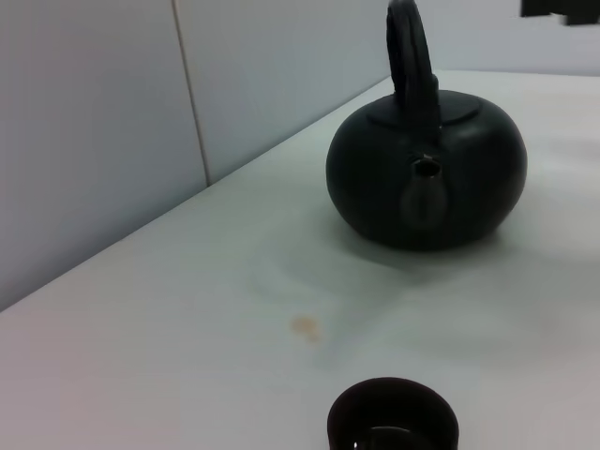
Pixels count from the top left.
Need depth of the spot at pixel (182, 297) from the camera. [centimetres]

37.0 cm

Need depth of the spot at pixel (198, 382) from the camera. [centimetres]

30.1 cm

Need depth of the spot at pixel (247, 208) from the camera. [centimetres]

47.3 cm

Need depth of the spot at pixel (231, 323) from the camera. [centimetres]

34.0 cm

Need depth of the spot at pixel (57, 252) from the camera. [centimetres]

42.1 cm

